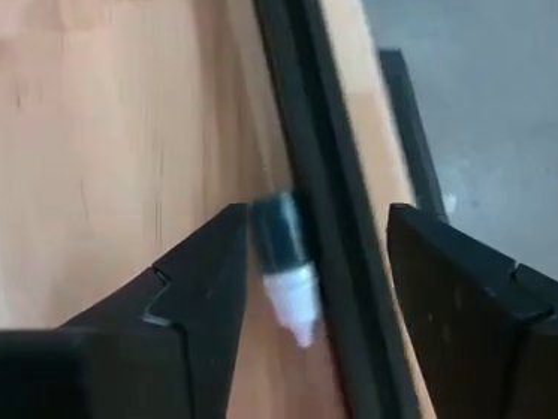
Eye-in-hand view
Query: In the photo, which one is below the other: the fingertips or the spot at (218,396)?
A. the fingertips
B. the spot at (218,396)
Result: B. the spot at (218,396)
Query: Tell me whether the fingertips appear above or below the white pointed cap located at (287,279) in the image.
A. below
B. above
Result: B. above
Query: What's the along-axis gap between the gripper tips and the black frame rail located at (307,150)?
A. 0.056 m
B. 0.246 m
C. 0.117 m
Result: A. 0.056 m
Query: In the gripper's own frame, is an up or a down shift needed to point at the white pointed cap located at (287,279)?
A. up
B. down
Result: B. down
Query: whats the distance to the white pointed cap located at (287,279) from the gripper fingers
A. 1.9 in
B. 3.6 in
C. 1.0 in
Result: A. 1.9 in
